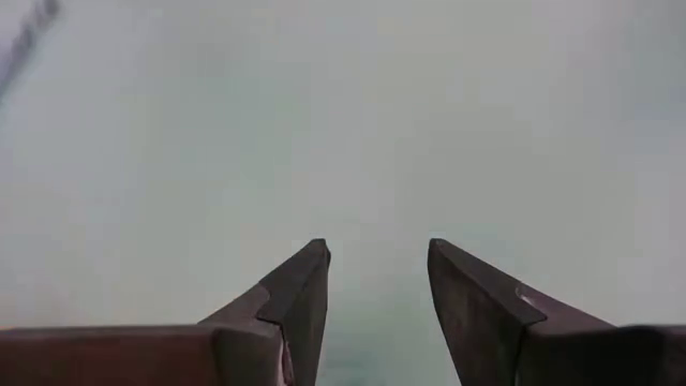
**Camera distance of the spot at pixel column 63, row 198?**
Approx. 25 cm.

**Work out how far the spot at pixel column 615, row 194 is from the camera's viewpoint.**
Approx. 25 cm.

**is the spot at pixel column 158, row 249 closer than 10 cm to the camera
(Y/N)**
N.

